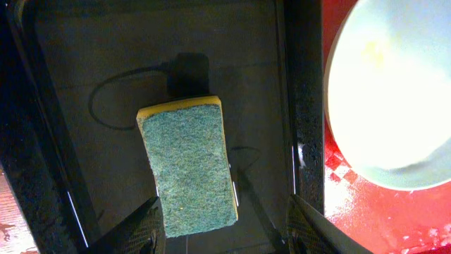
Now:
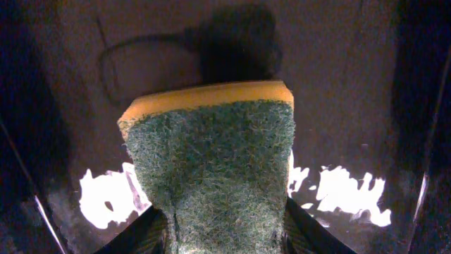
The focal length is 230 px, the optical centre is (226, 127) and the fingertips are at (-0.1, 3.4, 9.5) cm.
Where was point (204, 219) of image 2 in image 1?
[182, 167]
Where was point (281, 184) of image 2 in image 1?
[220, 144]
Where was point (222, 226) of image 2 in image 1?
[192, 169]
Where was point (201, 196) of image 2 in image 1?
[180, 154]
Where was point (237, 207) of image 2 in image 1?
[199, 159]
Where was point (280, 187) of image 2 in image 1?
[220, 146]
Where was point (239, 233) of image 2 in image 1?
[202, 174]
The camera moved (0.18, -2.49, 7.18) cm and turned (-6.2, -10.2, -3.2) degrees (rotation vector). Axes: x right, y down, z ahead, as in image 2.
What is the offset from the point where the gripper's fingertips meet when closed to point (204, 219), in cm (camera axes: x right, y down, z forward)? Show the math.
Match in image 1: (182, 167)
Lens distortion: small
Corrected for the turn = (182, 167) rotated by (6.2, 10.2, 3.2) degrees = (222, 140)
Shift in y = 140 - 219 = -79 px
Pixels from centre = 140 - 127 = 13 px
Depth = (focal length × move down - pixels from centre × move ahead) / shift = (230 × (-2.49) - 13 × 7.18) / (-79) = (-572.7 - 93.34) / (-79) = -666.04 / (-79) = 8.4 cm
Right of the camera = (x - centre x) × depth / focal length = (204 - 226) × 8.4 / 230 = -0.8 cm
Down from the camera = (y - centre y) × depth / focal length = (219 - 127) × 8.4 / 230 = 3.4 cm
Offset = (right, down, depth) - fingertips = (-0.8, 3.4, 8.4) - (-0.1, 3.4, 9.5) = (-0.7, 0.0, -1.1) cm
Would closing now pinch that exact spot? yes
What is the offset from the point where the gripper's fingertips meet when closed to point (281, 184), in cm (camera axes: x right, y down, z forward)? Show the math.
Match in image 1: (220, 144)
Lens distortion: small
Corrected for the turn = (220, 144) rotated by (6.2, 10.2, 3.2) degrees = (261, 120)
Shift in y = 120 - 184 = -64 px
Pixels from centre = 120 - 127 = -7 px
Depth = (focal length × move down - pixels from centre × move ahead) / shift = (230 × (-2.49) - (-7) × 7.18) / (-64) = (-572.7 - (-50.26)) / (-64) = -522.44 / (-64) = 8.2 cm
Right of the camera = (x - centre x) × depth / focal length = (281 - 226) × 8.2 / 230 = 2.0 cm
Down from the camera = (y - centre y) × depth / focal length = (184 - 127) × 8.2 / 230 = 2.0 cm
Offset = (right, down, depth) - fingertips = (2.0, 2.0, 8.2) - (-0.1, 3.4, 9.5) = (2.1, -1.4, -1.3) cm
Would closing now pinch that exact spot? no
